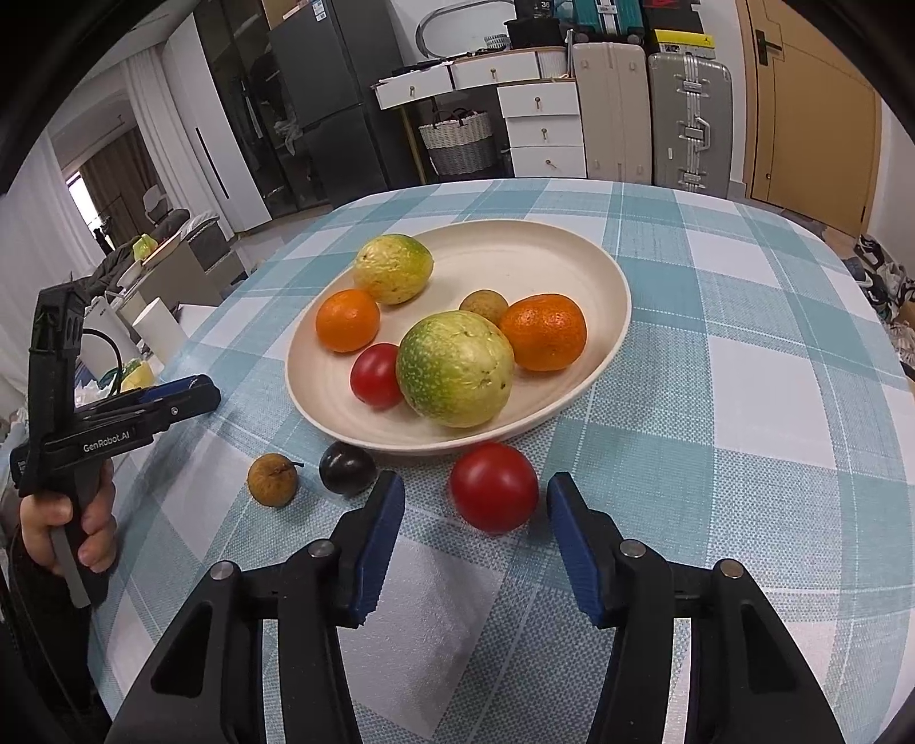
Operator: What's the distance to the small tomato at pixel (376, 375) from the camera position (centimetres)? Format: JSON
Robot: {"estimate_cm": 17.0}
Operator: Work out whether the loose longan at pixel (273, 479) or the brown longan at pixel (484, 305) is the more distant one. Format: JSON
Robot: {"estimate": "brown longan"}
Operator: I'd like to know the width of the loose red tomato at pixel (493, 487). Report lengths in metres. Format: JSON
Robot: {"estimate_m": 0.031}
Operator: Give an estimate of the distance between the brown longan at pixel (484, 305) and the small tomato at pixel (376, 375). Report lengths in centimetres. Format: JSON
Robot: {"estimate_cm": 6.7}
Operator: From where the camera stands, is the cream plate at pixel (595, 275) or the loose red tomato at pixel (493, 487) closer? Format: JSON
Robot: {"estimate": "loose red tomato"}
